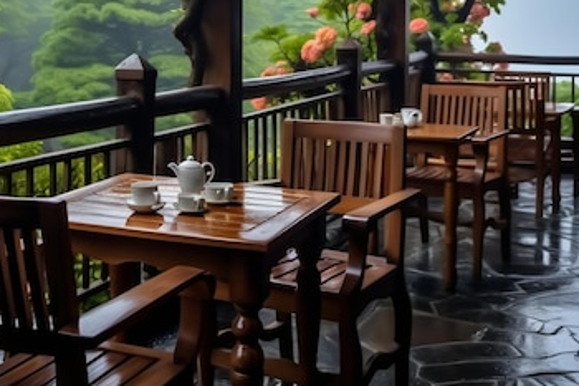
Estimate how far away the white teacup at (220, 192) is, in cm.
249.0
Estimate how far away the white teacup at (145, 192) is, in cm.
238.9
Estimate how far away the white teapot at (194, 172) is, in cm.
245.5
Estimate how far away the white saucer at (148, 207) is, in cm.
237.1
